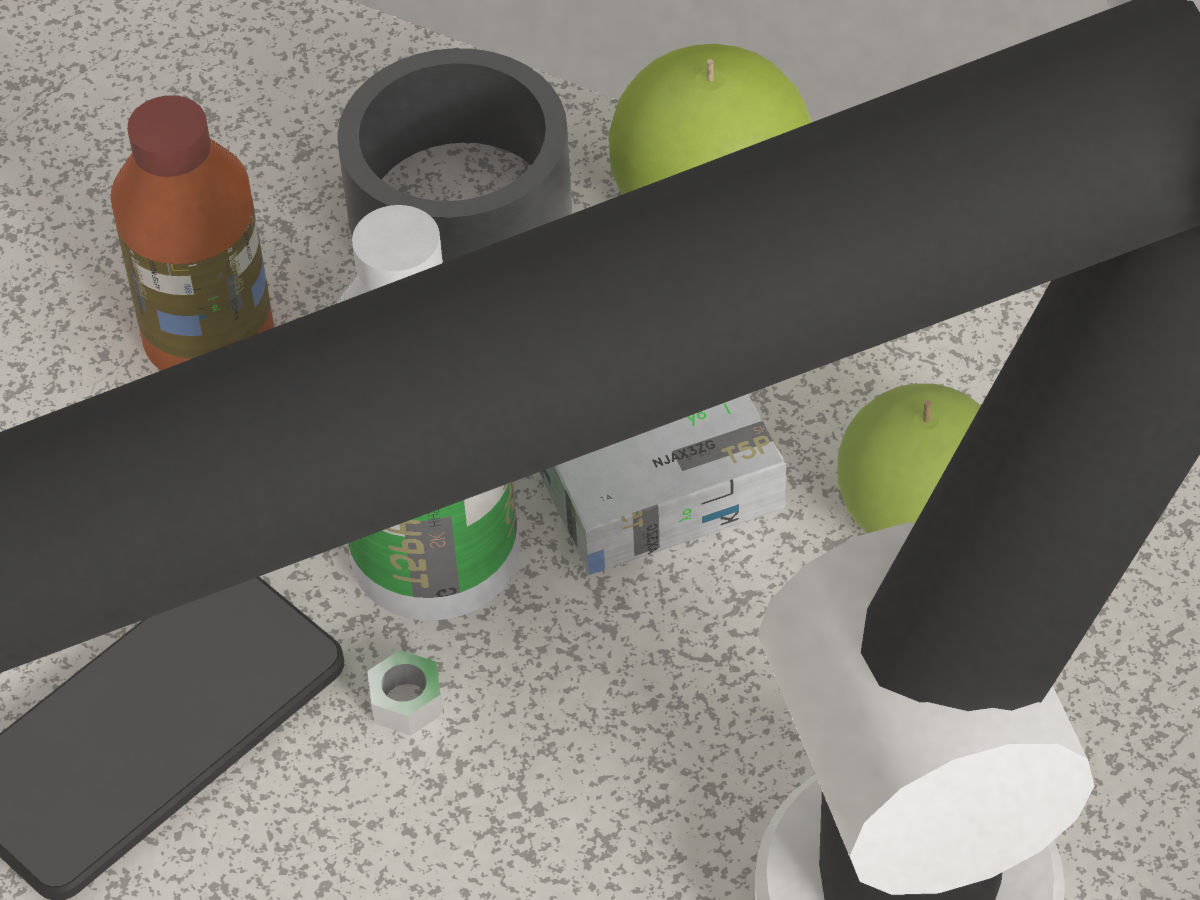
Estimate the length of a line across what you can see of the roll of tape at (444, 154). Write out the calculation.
Real size ~ 9.2 cm
Opposite edges: (341, 169), (567, 138)
Size in the image = sqrt((567 - 341)**2 + (169 - 138)**2) = 228 px
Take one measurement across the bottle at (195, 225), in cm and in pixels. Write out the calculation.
Real size ~ 5.3 cm
Opposite edges: (120, 242), (254, 212)
Size in the image = sqrt((254 - 120)**2 + (242 - 212)**2) = 137 px
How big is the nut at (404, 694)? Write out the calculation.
Real size ~ 3.2 cm
Opposite edges: (399, 650), (410, 734)
Size in the image = sqrt((410 - 399)**2 + (734 - 650)**2) = 85 px
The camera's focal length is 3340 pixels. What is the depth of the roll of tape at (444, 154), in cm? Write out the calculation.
Distance = focal length * real size / size in the image = 3340 * 9.2 / 228 = 134.8 cm
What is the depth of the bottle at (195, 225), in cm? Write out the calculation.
Distance = focal length * real size / size in the image = 3340 * 5.3 / 137 = 129.2 cm
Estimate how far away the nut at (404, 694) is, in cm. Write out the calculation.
Distance = focal length * real size / size in the image = 3340 * 3.2 / 85 = 125.7 cm
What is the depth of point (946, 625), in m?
1.006
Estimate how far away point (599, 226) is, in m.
0.876
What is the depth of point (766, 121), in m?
1.325
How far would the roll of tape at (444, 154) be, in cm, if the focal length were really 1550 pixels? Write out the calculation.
Distance = focal length * real size / size in the image = 1550 * 9.2 / 228 = 62.5 cm
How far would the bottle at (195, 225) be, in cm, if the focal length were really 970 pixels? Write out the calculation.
Distance = focal length * real size / size in the image = 970 * 5.3 / 137 = 37.5 cm
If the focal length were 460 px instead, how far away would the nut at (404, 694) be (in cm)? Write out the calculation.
Distance = focal length * real size / size in the image = 460 * 3.2 / 85 = 17.3 cm
